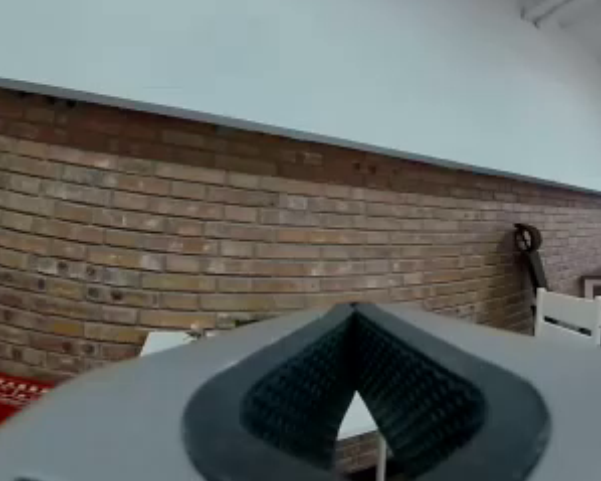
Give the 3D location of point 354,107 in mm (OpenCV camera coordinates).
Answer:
(196, -483, 1025)

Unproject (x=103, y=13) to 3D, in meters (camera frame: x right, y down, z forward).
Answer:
(-0.678, -0.670, 0.725)

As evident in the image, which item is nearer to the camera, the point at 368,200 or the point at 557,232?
the point at 368,200

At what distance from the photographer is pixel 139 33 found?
2.533ft

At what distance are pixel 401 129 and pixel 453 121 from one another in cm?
33.2

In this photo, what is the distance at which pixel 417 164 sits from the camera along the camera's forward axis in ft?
4.230

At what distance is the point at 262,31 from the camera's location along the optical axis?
897 mm

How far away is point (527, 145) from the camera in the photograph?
140.1 cm

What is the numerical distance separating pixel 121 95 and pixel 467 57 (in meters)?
1.607

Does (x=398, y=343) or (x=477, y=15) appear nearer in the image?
(x=398, y=343)

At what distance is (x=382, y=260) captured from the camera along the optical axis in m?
1.228

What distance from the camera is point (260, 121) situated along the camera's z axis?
917 millimetres

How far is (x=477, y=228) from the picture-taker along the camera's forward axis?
4.650 ft

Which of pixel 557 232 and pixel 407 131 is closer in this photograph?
pixel 407 131

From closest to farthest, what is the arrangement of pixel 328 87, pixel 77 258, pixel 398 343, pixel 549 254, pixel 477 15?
pixel 398 343 < pixel 77 258 < pixel 328 87 < pixel 477 15 < pixel 549 254

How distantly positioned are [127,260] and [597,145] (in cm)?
331.5

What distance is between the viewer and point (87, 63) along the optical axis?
73.3cm

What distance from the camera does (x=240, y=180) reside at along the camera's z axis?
1.045 meters

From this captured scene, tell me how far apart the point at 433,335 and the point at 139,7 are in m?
1.175

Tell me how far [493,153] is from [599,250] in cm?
185.5

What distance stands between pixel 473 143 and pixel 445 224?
16.25 inches

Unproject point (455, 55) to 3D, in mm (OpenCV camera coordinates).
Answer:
(792, -914, 1213)

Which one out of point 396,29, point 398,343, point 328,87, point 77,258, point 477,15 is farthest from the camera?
point 477,15
